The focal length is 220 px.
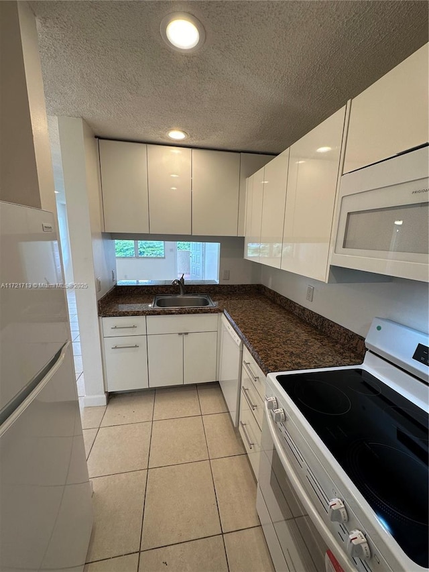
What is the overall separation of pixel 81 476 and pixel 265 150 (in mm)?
2747

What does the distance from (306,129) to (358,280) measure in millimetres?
1305

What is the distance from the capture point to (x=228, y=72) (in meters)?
1.13

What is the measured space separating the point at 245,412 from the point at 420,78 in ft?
5.91

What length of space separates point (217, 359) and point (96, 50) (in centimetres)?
227

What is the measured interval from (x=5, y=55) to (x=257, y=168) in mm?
1888

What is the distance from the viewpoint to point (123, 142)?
6.43ft

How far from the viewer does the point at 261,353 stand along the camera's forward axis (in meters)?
1.28

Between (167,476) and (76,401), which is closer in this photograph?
(76,401)

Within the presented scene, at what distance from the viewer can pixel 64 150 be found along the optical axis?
1.66m

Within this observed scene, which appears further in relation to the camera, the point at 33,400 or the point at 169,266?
the point at 169,266

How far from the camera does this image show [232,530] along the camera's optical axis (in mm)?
1241

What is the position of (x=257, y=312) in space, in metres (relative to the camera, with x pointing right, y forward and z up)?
(0.39, 2.02, -0.24)

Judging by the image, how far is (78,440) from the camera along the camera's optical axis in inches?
42.0

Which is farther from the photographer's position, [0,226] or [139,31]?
[139,31]

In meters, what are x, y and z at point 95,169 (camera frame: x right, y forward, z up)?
(-1.02, 1.90, 0.99)

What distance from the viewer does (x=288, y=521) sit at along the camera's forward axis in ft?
2.93

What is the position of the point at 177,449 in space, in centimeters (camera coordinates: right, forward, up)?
(-28, 170, -125)

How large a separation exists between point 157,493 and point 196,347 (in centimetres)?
106

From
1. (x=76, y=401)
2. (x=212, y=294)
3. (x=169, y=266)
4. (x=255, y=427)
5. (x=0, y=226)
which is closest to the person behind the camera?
(x=0, y=226)

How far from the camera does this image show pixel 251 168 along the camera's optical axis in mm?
2236

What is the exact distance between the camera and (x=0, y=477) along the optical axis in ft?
1.83

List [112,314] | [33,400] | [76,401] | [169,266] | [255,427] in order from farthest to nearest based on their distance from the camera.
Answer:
[169,266] > [112,314] > [255,427] > [76,401] > [33,400]
